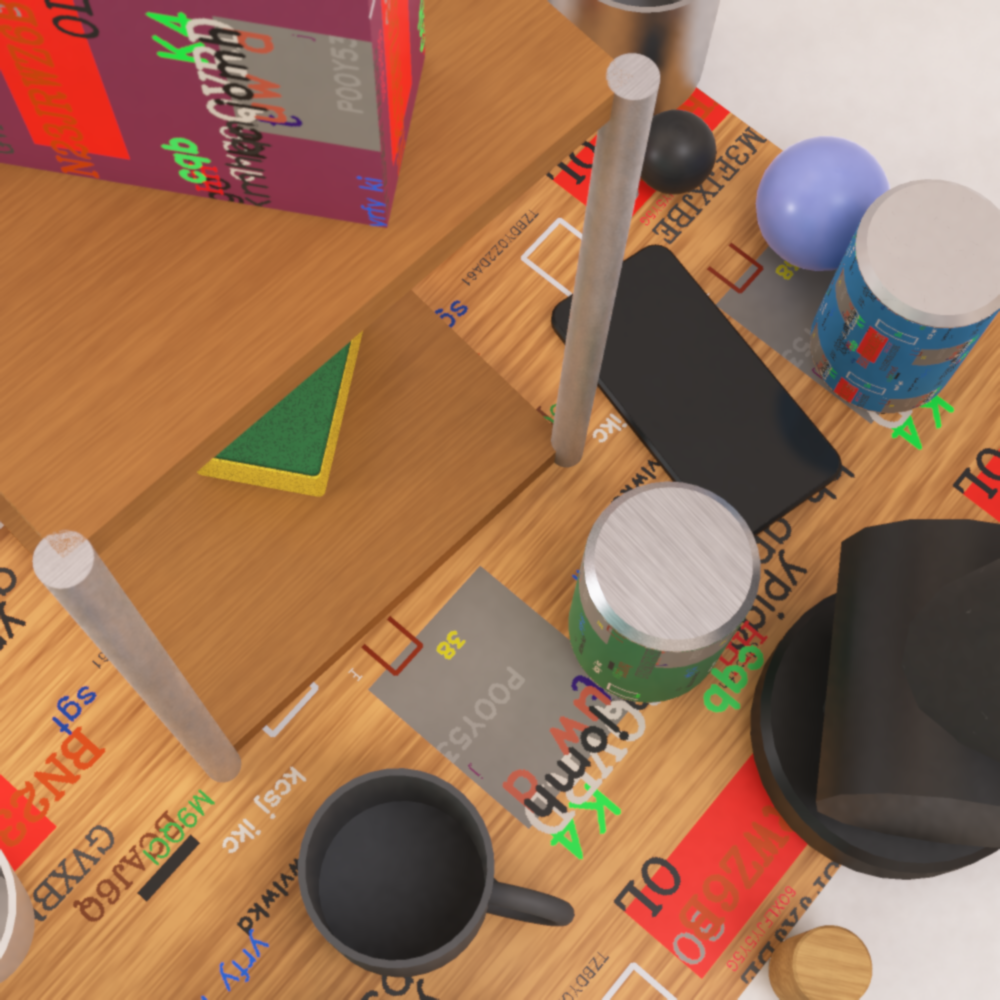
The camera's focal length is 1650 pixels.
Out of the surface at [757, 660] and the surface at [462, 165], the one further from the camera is the surface at [757, 660].
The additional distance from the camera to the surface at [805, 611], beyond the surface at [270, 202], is 31.0 cm.
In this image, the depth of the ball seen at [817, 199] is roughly 79.7 cm.
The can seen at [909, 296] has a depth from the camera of 72.8 cm.
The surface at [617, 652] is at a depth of 70.7 cm.
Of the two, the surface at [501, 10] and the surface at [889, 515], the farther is the surface at [889, 515].
